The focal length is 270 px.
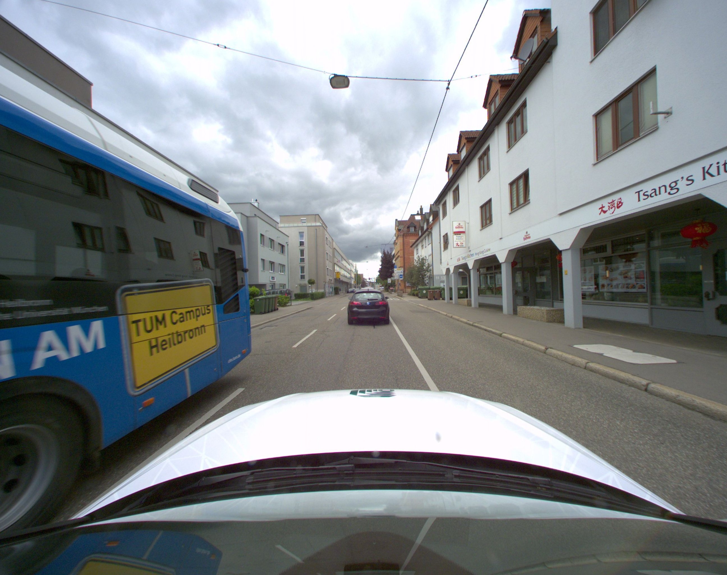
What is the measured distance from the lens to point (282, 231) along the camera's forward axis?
148 ft

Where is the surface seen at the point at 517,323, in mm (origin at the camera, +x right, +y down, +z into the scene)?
(5399, 1331, 9858)

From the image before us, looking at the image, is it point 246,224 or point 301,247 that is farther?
point 301,247

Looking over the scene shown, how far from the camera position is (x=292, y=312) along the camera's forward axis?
714 inches

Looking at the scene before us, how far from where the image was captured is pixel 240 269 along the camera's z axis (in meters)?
4.93

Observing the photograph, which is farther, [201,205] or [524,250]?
[524,250]

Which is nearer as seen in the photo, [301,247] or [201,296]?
[201,296]

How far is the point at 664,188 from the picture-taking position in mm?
5635

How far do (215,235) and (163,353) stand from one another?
84.3 inches

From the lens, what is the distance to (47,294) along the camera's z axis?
188cm

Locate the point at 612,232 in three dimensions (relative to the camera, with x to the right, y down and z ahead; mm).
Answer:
(8216, -1781, 9175)

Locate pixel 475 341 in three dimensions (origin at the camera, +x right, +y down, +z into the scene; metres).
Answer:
(2.91, 1.49, 7.37)

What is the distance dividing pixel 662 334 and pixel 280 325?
1247 cm

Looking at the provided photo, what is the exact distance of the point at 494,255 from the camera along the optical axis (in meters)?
14.5

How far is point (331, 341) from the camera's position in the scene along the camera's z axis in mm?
7726

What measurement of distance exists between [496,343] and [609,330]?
3.64 metres

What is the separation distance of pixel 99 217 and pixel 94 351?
112 centimetres

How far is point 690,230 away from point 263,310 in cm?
987

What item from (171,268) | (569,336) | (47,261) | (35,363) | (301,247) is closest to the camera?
(35,363)

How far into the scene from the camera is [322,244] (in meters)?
45.0

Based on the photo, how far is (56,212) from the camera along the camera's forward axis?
3583 mm

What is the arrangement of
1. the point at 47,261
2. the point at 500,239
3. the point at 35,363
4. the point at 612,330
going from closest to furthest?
the point at 35,363 < the point at 47,261 < the point at 612,330 < the point at 500,239

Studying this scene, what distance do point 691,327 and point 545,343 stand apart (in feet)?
15.0
